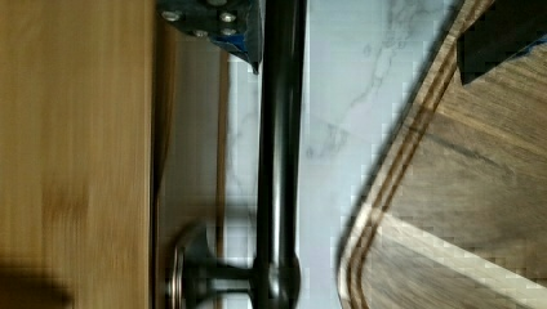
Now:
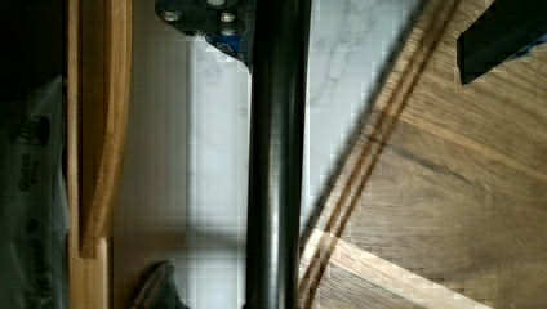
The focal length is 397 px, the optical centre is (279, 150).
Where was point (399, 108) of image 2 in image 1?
[435, 102]
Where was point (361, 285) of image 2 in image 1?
[405, 252]
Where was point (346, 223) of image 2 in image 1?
[391, 200]
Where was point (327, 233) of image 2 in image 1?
[374, 208]
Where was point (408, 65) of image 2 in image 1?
[442, 65]
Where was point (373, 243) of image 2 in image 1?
[414, 218]
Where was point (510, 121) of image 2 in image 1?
[532, 113]
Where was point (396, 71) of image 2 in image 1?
[432, 71]
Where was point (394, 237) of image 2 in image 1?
[432, 212]
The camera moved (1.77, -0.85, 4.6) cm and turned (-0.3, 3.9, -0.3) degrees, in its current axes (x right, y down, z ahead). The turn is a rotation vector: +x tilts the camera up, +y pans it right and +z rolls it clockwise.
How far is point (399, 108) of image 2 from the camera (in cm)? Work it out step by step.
Same point in image 1: (435, 102)
Lens distortion: small
With the camera's turn undone = (435, 102) rotated by (0.3, -3.9, 0.3) degrees = (405, 102)
Disparity in x = 405 - 399 = 6 px, too small to triangulate
Depth by eye ~ 21.4 cm
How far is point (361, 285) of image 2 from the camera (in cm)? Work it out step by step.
Same point in image 1: (405, 252)
Lens distortion: small
With the camera's turn undone = (405, 252) rotated by (0.3, -3.9, 0.3) degrees = (375, 248)
Disparity in y = 248 - 285 = -37 px
Pixels from centre = 248 - 150 = 98 px
Depth = (focal length * move down - pixels from centre * move ahead) / disparity = (397 * (-0.85) - 98 * 4.6) / (-37) = (-337.45 - 450.8) / (-37) = -788.25 / (-37) = 21.3 cm
